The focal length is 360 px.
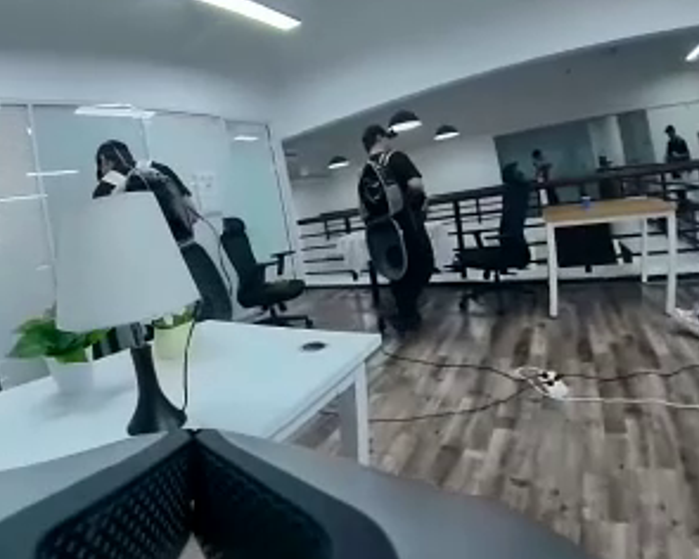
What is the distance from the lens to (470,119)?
4.199 meters

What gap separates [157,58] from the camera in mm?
2724

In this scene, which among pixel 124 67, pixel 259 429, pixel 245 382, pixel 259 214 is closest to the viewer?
pixel 259 429

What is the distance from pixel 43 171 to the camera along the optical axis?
73.71 inches

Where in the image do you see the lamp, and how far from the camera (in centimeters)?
(122, 264), 37.2 centimeters

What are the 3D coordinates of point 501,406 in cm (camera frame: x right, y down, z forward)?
(76.0, 60.3, 180.7)

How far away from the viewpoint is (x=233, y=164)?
363.2 centimetres

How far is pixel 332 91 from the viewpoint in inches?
151.29

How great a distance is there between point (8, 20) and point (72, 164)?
53.00 inches

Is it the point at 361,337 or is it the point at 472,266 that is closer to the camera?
the point at 361,337

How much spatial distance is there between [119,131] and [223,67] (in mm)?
1648

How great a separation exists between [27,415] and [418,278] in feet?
8.263

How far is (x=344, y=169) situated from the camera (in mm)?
4942

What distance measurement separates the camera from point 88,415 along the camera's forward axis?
1.608ft

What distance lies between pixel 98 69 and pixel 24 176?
1.198m

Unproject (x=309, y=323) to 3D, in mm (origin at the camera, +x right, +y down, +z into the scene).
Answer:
(-352, 400, 3311)

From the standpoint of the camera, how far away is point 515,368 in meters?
2.149

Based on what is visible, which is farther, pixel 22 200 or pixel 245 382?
pixel 22 200
